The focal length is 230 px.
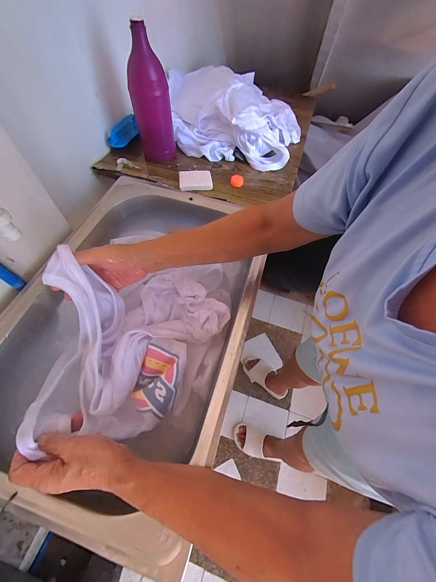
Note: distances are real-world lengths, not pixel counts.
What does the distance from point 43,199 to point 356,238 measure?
0.511m

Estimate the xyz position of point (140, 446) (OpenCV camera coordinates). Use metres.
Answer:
(-0.117, 0.235, 0.348)

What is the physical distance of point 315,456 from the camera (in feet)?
1.763

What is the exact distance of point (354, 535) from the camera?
19.1 cm

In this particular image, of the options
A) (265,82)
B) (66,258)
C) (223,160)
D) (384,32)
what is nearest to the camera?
(66,258)

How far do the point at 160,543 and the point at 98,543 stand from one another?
70 mm

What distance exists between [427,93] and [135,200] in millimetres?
540

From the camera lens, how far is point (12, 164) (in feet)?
1.187

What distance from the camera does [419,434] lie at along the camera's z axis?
0.486 feet

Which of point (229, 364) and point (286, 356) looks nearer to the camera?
point (229, 364)

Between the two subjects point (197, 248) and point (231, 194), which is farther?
point (231, 194)

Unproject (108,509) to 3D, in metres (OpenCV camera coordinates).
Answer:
(-0.135, 0.270, 0.283)

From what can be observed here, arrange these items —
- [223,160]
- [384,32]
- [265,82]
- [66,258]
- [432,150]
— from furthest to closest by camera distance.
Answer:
[265,82]
[384,32]
[223,160]
[66,258]
[432,150]

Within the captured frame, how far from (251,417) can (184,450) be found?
80.3 cm

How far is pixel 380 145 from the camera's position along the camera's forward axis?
0.575 ft

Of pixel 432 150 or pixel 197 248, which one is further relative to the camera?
pixel 197 248

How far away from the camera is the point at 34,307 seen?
41.1 cm

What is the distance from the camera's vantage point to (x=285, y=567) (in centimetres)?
19.6

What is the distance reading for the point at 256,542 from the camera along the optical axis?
0.695 ft

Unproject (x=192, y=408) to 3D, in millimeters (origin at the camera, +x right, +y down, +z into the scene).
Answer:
(-43, 198, 386)

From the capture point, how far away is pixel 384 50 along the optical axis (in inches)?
32.84

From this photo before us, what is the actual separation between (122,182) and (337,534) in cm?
68.9

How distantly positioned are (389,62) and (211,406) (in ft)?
4.512
